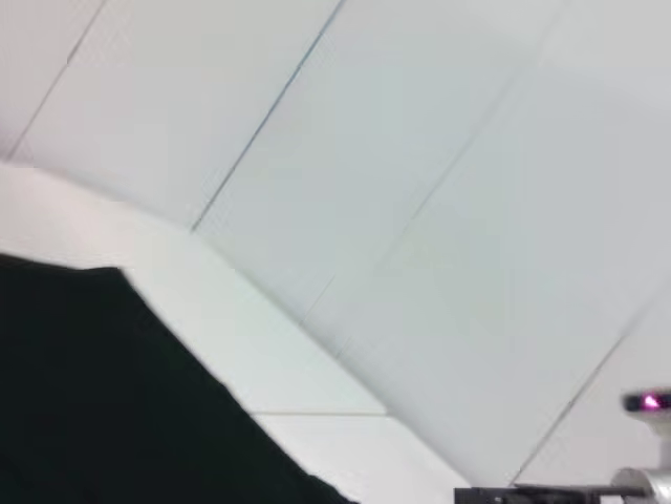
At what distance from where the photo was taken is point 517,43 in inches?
39.08

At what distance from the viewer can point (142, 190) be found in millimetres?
1124

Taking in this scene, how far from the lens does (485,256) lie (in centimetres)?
96.3

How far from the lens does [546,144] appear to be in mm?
946

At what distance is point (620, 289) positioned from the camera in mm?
869

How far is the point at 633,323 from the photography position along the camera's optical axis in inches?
33.61

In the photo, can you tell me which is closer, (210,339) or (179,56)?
(210,339)

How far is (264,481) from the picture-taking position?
56.3 centimetres

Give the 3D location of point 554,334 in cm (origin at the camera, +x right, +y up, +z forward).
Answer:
(31.5, -11.1, 89.8)

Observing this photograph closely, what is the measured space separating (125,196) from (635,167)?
805 millimetres

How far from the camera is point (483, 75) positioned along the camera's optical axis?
1010mm

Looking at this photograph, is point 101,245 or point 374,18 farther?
point 374,18

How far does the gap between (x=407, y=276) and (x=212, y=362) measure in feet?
1.292

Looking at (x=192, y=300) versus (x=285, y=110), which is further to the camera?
(x=285, y=110)

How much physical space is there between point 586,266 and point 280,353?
1.464 ft

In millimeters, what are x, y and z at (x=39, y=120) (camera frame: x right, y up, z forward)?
(-423, 197, 943)

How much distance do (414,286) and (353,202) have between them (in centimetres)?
18.5

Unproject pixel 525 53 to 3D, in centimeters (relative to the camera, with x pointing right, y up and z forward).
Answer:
(30.1, 30.9, 98.4)

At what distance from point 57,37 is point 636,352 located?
88.8cm

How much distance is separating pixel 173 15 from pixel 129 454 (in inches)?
28.00

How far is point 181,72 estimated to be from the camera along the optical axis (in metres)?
1.036
